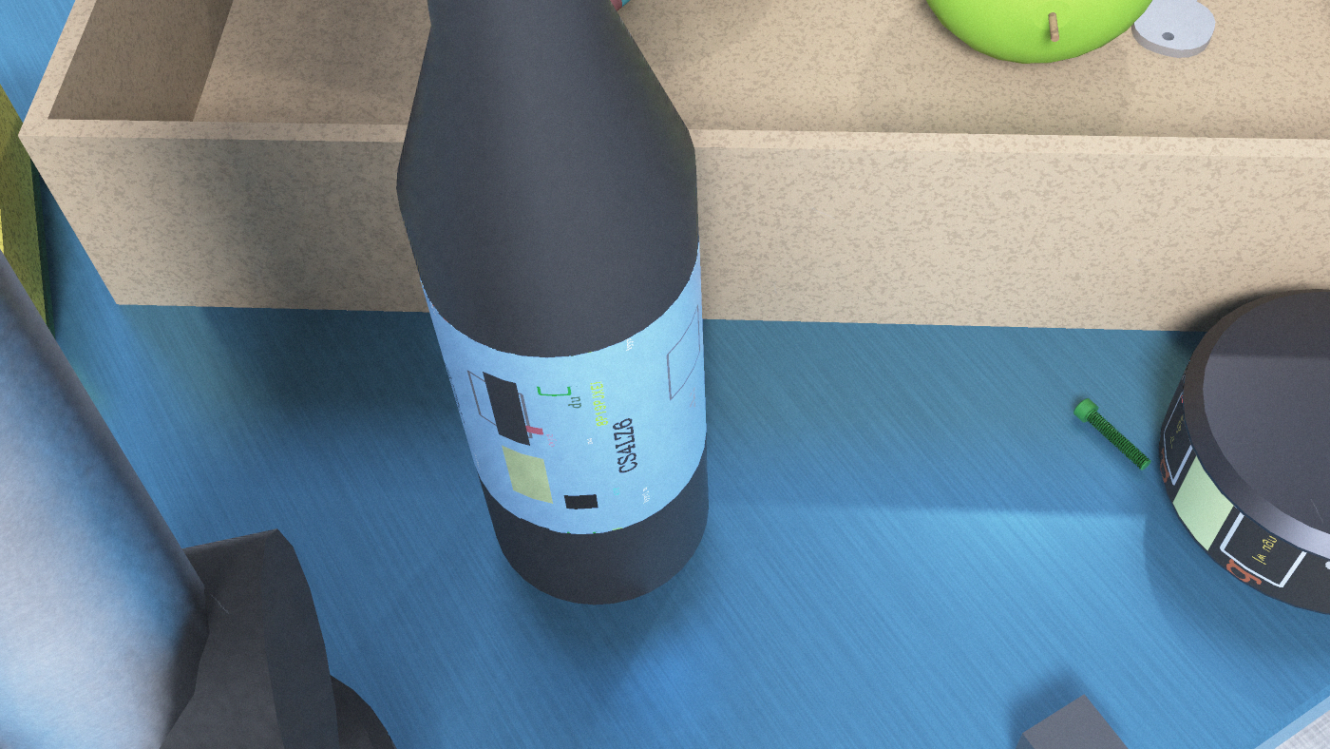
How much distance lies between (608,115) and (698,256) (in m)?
0.056

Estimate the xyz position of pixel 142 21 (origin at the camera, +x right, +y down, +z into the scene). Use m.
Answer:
(-0.162, -0.109, 0.450)

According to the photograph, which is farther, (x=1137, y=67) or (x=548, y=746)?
(x=1137, y=67)

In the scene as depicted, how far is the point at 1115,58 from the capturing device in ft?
1.604

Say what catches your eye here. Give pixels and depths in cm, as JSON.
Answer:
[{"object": "bolt", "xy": [1110, 432], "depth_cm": 40.5}]

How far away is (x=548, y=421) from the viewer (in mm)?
312

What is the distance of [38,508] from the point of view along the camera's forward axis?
0.199 m

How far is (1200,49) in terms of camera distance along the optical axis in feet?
1.598

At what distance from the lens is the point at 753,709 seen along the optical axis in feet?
1.209

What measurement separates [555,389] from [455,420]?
0.416ft

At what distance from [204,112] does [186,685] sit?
295 millimetres

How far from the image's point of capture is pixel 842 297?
42.5cm

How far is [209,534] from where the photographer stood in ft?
1.325

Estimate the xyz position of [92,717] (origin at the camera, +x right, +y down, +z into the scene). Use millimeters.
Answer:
(-91, 55, 231)

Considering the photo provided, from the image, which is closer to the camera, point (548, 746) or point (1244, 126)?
point (548, 746)

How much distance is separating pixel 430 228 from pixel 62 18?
32.3 centimetres

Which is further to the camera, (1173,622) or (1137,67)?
(1137,67)

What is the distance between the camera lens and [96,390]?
1.422ft
